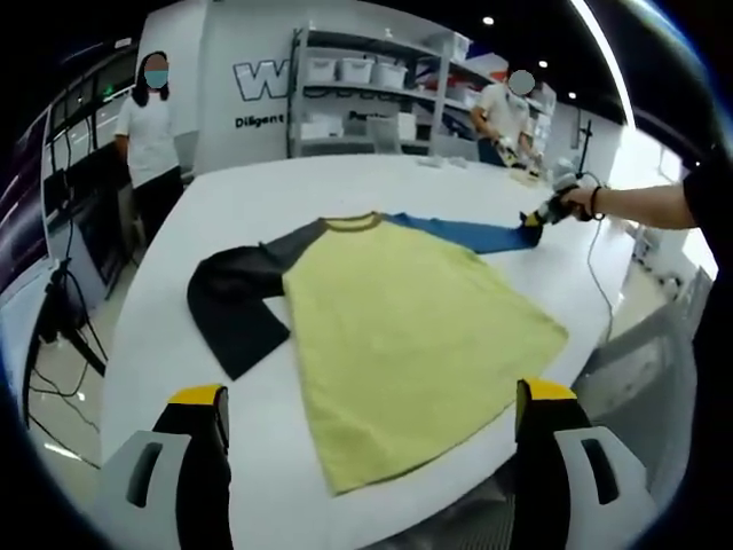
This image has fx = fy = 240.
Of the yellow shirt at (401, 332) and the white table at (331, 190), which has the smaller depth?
yellow shirt
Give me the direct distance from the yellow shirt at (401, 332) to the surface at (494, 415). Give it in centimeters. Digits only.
14.3
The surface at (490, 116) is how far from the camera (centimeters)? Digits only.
136.6
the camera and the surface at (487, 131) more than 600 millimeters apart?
yep
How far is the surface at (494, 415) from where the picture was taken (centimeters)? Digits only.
19.6
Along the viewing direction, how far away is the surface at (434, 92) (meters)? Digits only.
2.237
